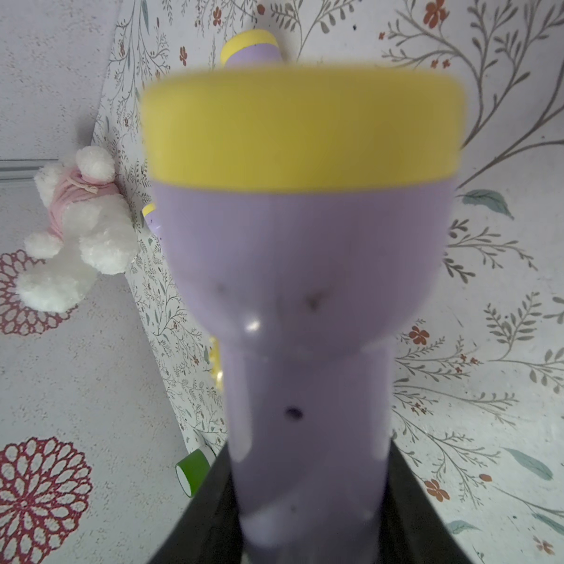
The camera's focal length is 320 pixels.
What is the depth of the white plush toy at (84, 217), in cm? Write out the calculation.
Real span ≈ 25.3 cm
Opposite edges: (69, 308), (97, 146)
Apparent span = √((97 − 69)² + (308 − 146)²) = 164 px
Distance = focal length × real span ÷ apparent span = 320 × 25.3 ÷ 164 = 49.4 cm
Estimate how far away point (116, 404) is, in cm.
71.0
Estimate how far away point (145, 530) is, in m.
0.694
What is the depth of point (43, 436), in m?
0.623
